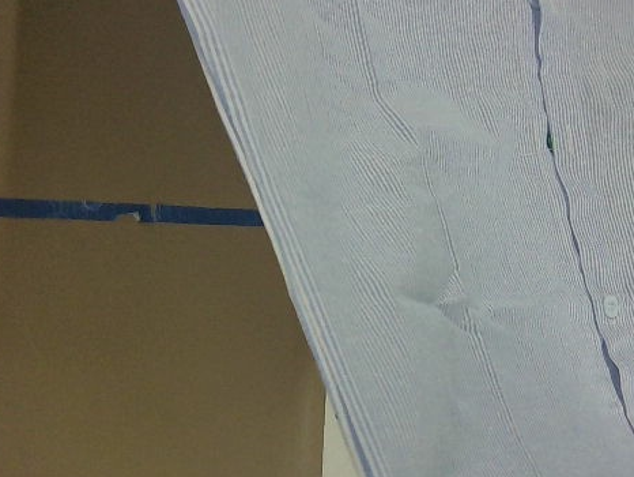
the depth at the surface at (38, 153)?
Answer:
approximately 0.339 m
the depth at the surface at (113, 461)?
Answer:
approximately 0.360 m
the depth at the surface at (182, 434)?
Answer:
approximately 0.368 m
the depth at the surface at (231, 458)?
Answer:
approximately 0.377 m
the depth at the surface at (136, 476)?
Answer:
approximately 0.364 m
